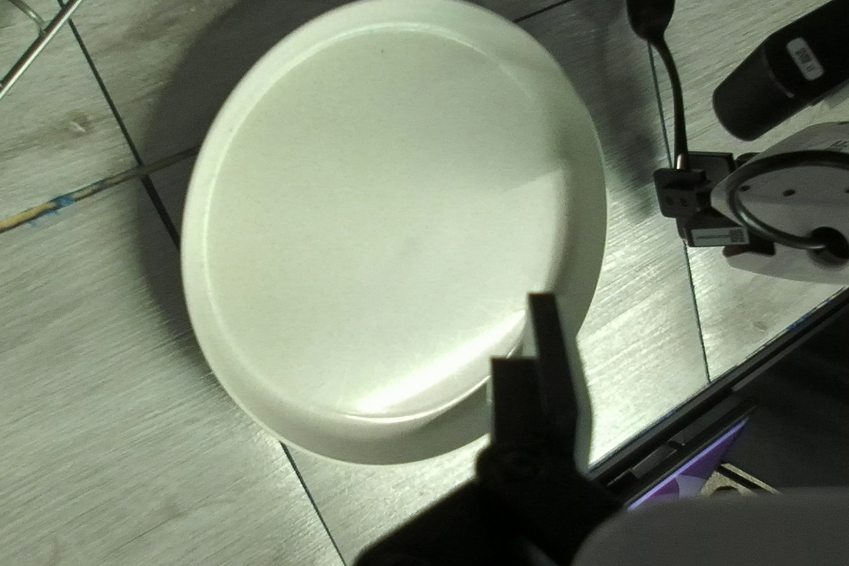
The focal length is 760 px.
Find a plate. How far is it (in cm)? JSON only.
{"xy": [397, 198], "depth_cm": 41.2}
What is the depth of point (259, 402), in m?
0.39
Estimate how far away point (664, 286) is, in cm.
54.2
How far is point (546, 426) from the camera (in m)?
0.11
